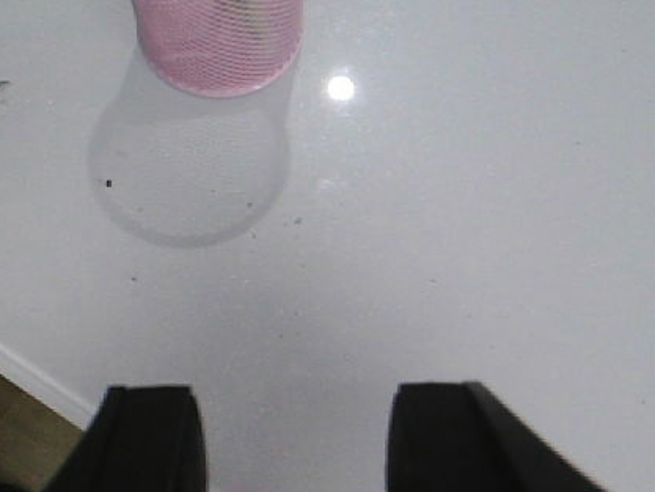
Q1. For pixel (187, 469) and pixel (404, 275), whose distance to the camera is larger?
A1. Pixel (404, 275)

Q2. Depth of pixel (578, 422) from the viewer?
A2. Around 12.8 inches

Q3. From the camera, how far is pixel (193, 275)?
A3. Around 13.3 inches

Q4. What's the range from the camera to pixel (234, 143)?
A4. Around 14.2 inches

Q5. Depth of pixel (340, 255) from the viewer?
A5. Around 13.6 inches

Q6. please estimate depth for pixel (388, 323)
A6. Around 13.2 inches

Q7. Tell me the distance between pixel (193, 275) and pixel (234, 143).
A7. Around 2.7 inches

